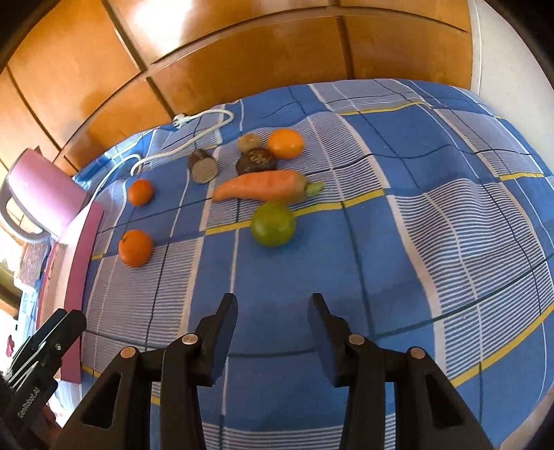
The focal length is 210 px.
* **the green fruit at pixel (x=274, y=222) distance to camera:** 15 centimeters
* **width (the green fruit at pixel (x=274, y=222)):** 3 centimeters
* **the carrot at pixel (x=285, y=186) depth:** 16 centimeters
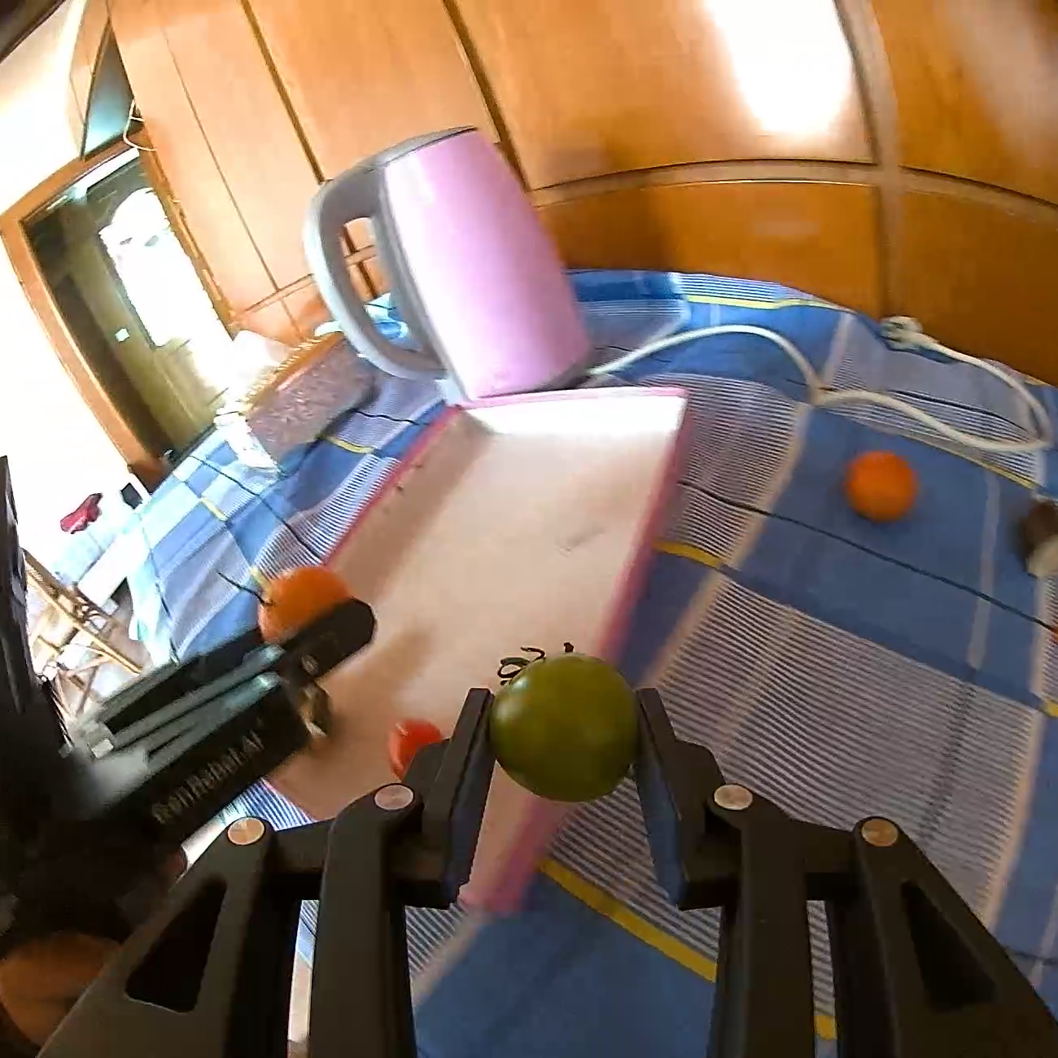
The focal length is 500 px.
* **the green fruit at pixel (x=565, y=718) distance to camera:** 10 centimeters
